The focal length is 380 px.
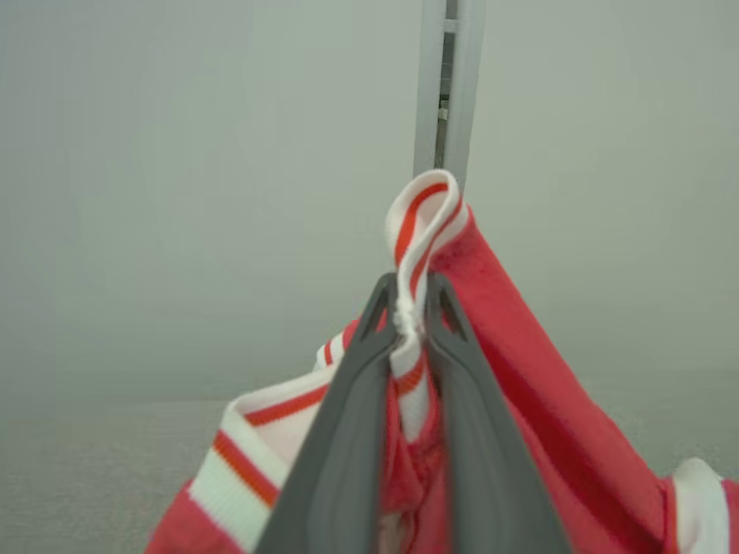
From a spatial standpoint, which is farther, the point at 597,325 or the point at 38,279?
the point at 597,325

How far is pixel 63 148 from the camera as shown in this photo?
1.655 ft

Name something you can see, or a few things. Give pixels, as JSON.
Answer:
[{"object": "garment", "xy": [524, 400]}]

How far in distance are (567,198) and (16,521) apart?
70.9 centimetres

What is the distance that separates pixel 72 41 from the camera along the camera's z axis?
0.458 meters

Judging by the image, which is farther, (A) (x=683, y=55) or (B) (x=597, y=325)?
(B) (x=597, y=325)

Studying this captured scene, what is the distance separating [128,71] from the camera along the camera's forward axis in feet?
1.566

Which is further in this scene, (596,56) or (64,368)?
(64,368)

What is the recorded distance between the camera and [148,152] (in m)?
0.516

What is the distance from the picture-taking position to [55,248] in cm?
55.3

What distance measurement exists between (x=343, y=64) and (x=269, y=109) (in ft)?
0.384

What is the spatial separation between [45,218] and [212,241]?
8.70 inches

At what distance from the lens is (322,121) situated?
0.519m

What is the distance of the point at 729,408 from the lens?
1.214ft

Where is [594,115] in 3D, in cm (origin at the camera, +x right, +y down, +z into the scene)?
(34.3, -24.6, 53.4)

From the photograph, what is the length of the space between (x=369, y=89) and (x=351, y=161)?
10.0 cm

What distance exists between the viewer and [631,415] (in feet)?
1.172

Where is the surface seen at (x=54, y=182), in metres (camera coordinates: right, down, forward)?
(-0.422, -0.127, 0.519)
